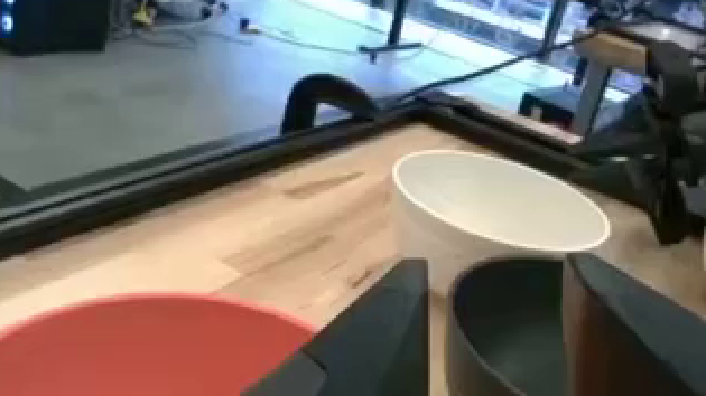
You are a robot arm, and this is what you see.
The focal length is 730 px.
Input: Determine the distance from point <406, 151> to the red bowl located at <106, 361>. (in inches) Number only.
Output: 19.2
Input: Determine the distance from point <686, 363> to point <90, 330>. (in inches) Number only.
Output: 10.0
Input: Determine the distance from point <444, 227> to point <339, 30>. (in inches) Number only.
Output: 172.6
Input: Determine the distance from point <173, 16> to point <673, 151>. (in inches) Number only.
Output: 169.6
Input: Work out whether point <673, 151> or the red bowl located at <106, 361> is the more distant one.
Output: point <673, 151>
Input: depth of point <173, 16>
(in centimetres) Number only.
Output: 452.7
